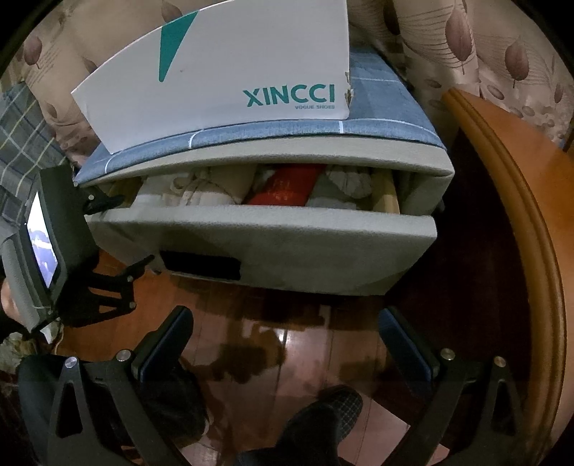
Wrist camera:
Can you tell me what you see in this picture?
A partly open grey drawer holds folded fabric, including a red piece, with a white XINCCI box resting on blue fabric above it, patterned curtains behind, and black gripper parts over a reddish-brown floor.
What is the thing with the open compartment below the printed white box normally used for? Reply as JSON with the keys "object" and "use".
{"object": "drawer", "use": "storing clothes and other fabric items"}
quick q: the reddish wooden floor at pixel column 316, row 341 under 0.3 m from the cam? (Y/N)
N
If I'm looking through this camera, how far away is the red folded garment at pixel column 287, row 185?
It's about 0.224 m away.
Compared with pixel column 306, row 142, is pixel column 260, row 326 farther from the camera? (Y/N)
Y
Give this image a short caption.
Open drawer of folded clothes
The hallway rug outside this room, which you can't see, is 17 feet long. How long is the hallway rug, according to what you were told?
The hallway rug is 17 feet long.
